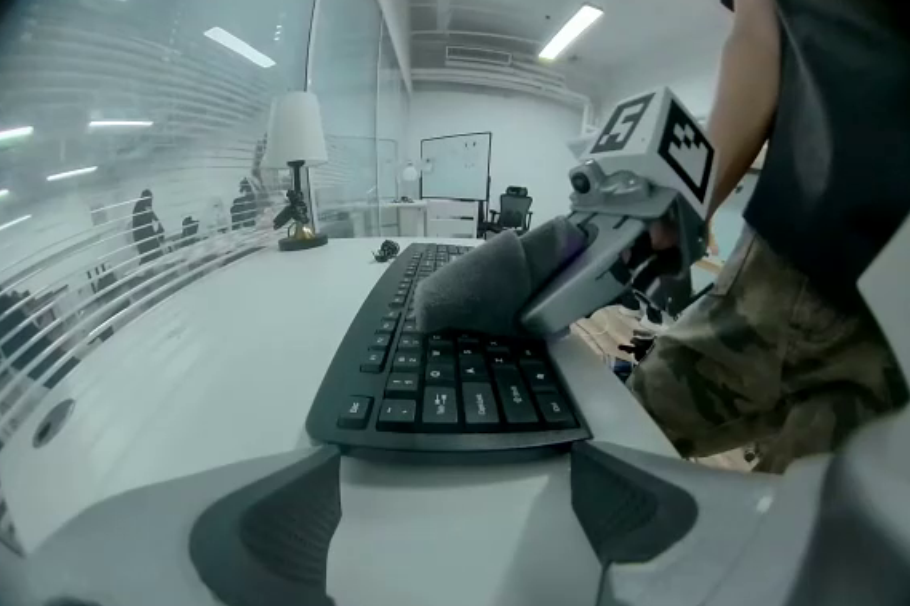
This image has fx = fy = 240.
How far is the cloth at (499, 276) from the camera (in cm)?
15.3
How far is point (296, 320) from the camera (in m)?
0.22
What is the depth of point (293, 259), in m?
0.44
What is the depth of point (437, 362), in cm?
14.0
